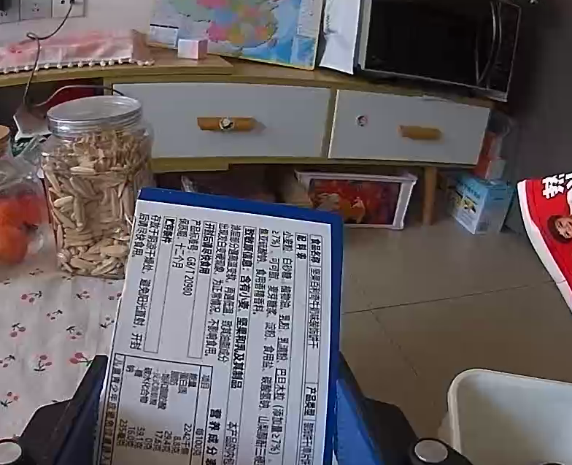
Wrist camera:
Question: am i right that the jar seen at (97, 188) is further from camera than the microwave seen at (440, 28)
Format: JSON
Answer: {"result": false}

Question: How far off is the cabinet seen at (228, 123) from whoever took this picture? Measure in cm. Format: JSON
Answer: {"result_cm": 92.2}

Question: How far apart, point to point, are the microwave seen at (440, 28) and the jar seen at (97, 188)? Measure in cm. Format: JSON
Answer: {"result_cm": 87.7}

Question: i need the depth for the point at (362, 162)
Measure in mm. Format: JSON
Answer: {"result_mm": 1087}

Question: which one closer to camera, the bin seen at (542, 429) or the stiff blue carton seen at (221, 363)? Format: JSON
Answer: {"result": "stiff blue carton"}

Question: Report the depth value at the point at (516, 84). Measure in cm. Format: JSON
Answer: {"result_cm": 118.7}

